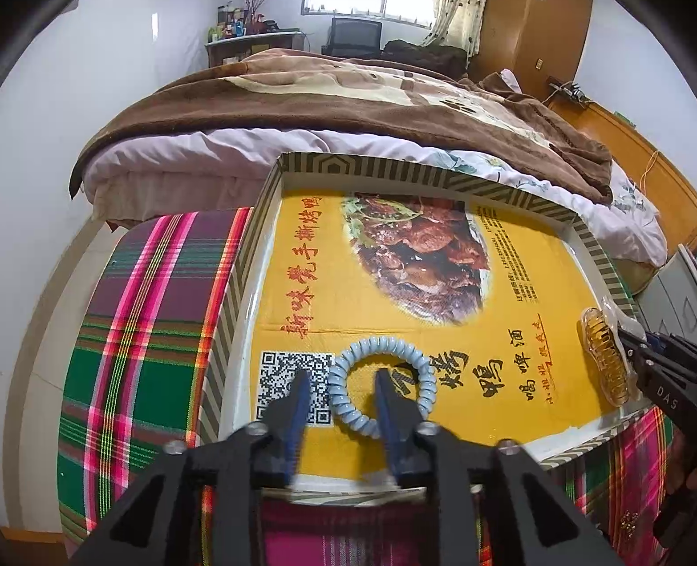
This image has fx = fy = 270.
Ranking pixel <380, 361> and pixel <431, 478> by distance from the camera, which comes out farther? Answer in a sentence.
Pixel <380, 361> sits farther back.
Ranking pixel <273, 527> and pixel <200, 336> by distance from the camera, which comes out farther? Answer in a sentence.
Pixel <200, 336> sits farther back.
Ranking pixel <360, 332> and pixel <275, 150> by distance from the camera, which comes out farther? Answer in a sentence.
Pixel <275, 150> sits farther back.
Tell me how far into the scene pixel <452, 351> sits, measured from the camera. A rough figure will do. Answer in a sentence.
It's about 6 inches away.
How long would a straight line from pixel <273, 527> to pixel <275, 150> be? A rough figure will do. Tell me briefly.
Roughly 19 inches in a straight line.
